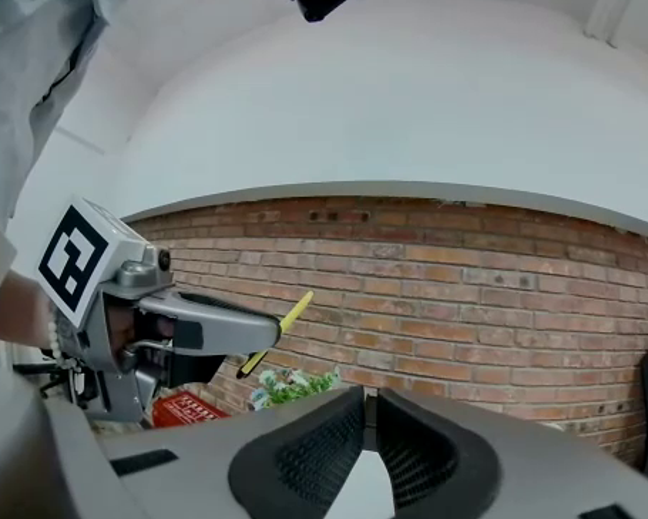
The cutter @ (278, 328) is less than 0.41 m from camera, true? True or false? true
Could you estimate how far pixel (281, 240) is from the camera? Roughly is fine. Estimated at 0.90 m.
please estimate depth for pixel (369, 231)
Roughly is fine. The camera is 0.75 m from pixel (369, 231).
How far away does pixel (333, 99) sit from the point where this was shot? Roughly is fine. 0.72 m or so.
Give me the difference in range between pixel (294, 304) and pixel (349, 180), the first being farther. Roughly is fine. Close to 0.15 m.
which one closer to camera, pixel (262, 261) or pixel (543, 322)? That would be pixel (543, 322).
